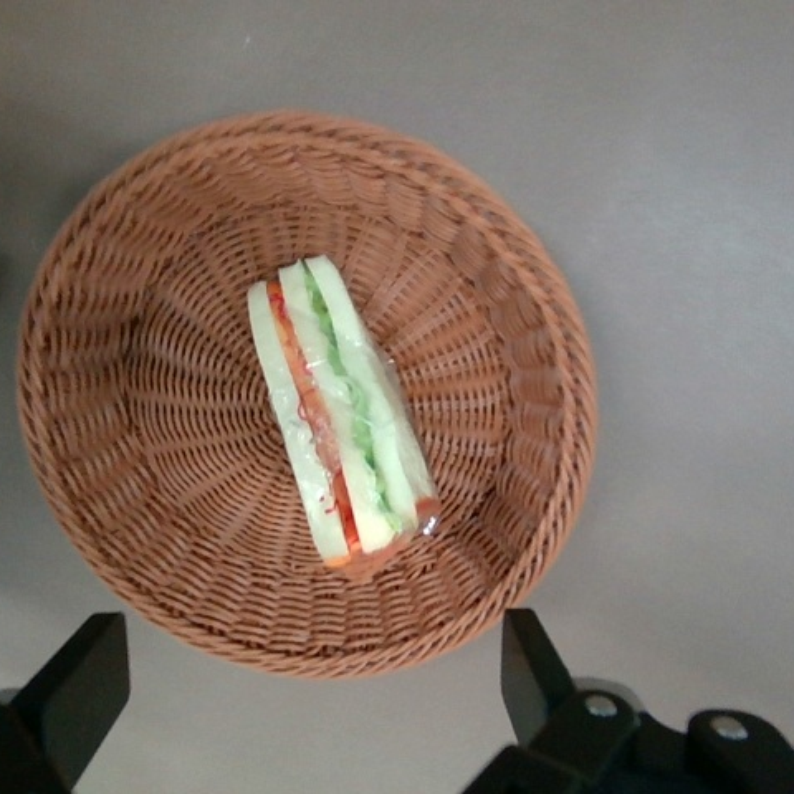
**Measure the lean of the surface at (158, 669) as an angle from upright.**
90 deg.

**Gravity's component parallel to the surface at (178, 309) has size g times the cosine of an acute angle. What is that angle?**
86 deg.

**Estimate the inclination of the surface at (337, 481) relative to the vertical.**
53 deg.

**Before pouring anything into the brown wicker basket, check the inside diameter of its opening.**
0.27 m.

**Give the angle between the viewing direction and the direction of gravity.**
16 deg.

